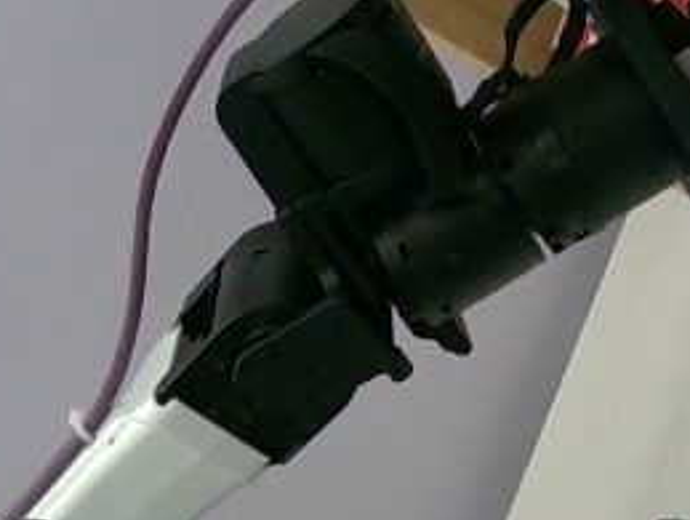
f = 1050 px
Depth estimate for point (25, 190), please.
Estimated at 35.5 inches.
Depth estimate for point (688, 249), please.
Estimated at 35.3 inches.
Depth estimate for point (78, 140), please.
Estimated at 36.1 inches.
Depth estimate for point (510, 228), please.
Estimated at 14.3 inches.
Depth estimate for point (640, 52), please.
Estimated at 13.4 inches.
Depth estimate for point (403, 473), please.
Estimated at 38.5 inches.
